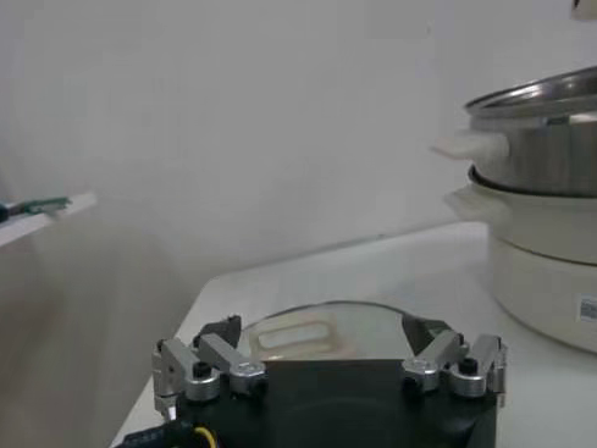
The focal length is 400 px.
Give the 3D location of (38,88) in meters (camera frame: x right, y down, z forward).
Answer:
(-0.449, -0.233, 0.691)

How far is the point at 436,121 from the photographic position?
2.203 feet

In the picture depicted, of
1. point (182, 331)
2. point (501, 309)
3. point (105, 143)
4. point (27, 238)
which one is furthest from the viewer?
point (27, 238)

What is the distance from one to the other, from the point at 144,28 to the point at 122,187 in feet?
0.89

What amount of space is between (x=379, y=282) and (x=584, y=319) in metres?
0.27

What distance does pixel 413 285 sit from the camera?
539 mm

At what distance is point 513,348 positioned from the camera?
1.226ft

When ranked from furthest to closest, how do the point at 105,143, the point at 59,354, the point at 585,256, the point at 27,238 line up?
the point at 59,354 > the point at 27,238 > the point at 105,143 > the point at 585,256

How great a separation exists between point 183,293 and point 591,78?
2.354ft

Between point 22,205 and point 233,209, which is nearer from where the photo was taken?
point 22,205

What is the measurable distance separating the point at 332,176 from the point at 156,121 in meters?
0.32

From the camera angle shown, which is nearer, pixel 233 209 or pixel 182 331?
pixel 182 331

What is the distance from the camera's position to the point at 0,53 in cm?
67.8

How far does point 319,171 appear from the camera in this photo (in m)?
0.71

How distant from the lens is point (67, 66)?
679 millimetres

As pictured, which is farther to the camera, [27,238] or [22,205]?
[27,238]

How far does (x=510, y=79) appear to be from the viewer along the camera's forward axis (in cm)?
64.6

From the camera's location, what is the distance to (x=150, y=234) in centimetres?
75.3

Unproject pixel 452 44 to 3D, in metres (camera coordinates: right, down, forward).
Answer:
(0.245, -0.285, 0.636)

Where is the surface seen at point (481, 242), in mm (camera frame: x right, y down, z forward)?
(282, 28, 612)

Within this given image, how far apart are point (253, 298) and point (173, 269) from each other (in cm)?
23.5

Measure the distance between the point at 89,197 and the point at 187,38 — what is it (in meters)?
0.30

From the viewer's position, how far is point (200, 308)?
62.4 centimetres
